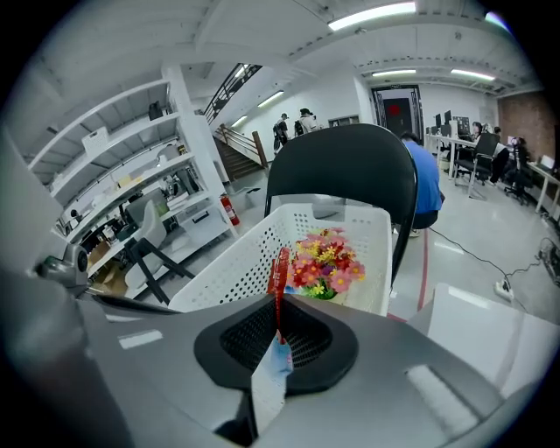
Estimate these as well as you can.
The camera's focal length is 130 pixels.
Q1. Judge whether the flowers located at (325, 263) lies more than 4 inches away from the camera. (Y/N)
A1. Y

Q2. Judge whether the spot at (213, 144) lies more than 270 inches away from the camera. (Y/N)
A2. N

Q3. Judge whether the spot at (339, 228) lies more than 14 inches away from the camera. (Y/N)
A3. N

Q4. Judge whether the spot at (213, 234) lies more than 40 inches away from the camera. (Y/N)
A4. Y

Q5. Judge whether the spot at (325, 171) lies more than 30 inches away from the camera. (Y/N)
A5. N

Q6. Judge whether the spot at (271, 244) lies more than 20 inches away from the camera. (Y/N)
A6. N

